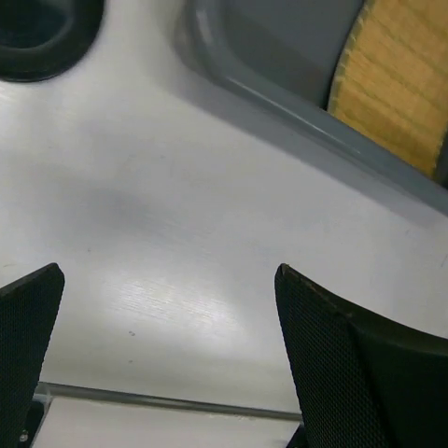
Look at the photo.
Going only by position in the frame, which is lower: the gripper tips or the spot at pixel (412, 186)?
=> the gripper tips
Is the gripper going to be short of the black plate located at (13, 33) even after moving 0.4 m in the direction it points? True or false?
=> false
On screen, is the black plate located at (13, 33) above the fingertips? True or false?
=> true
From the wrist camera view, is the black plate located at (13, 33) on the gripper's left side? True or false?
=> true
